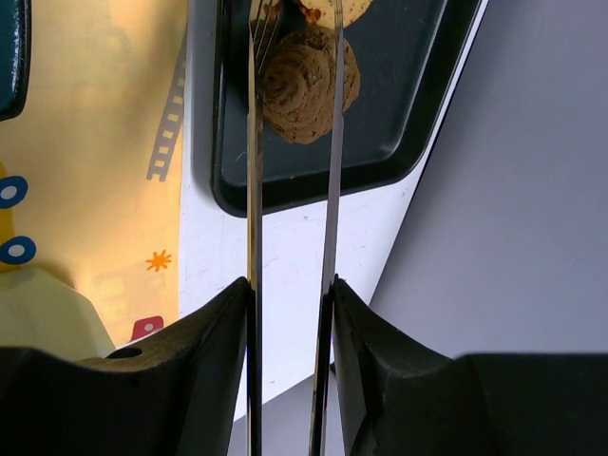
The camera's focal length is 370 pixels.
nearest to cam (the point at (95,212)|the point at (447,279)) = the point at (95,212)
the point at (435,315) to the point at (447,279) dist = 57 mm
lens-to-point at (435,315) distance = 503 mm
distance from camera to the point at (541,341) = 396 mm
